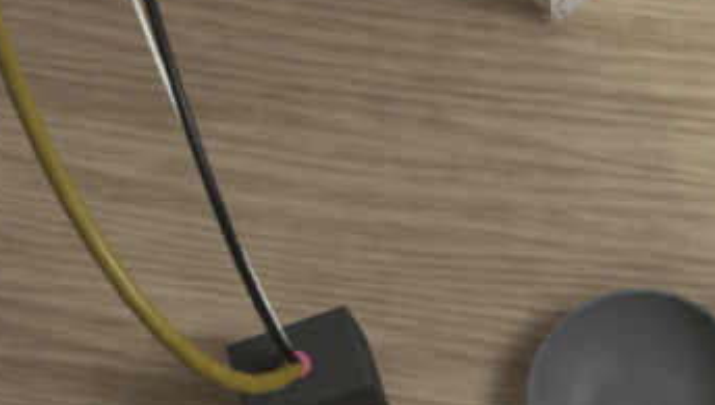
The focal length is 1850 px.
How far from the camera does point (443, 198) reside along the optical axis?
1.363 m

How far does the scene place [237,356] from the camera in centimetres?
123.4

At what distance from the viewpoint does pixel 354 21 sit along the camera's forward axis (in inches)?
55.55

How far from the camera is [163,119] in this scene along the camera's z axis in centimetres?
140.9

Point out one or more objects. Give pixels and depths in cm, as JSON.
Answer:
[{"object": "bowl", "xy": [641, 399], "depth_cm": 129.8}]
